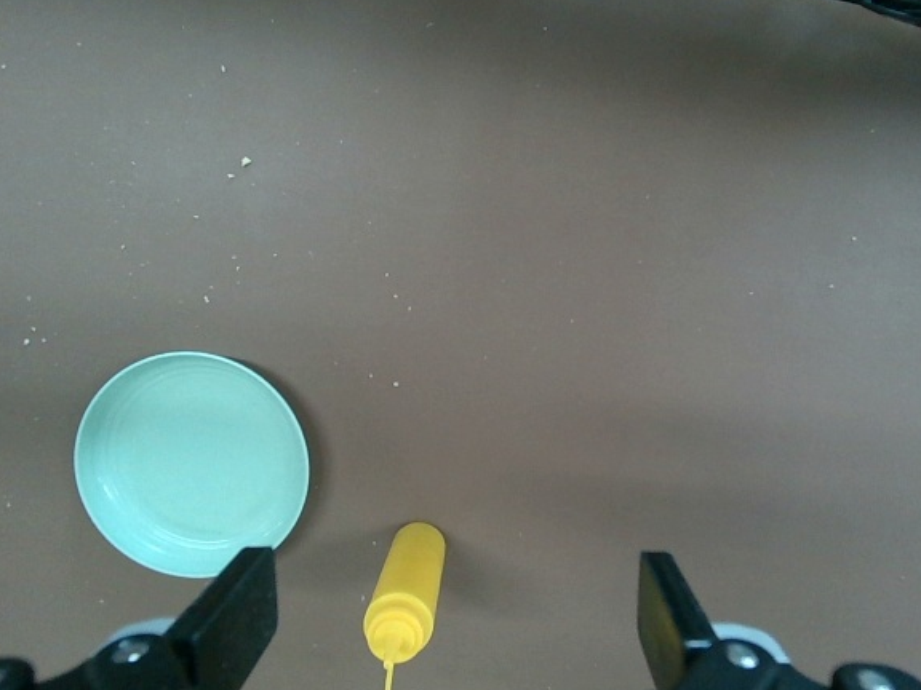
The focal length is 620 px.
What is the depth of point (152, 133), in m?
0.52
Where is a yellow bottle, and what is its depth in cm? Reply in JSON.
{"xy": [408, 590], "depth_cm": 43.3}
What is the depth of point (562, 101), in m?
0.53
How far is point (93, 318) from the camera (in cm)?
53.4
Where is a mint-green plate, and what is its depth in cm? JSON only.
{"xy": [191, 463], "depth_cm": 54.4}
